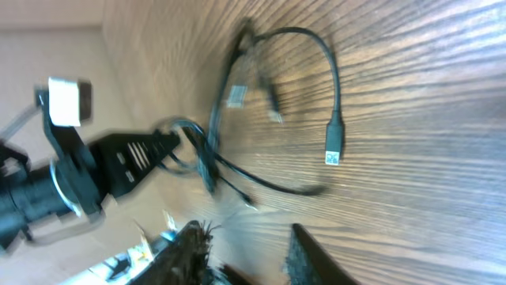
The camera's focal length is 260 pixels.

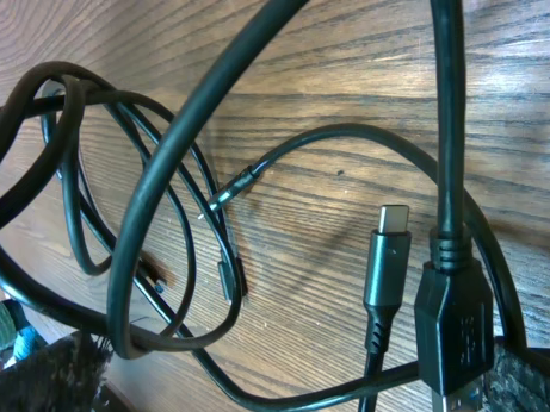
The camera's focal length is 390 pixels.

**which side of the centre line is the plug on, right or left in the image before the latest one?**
Right

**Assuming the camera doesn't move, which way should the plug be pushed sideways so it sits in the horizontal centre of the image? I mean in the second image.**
Left

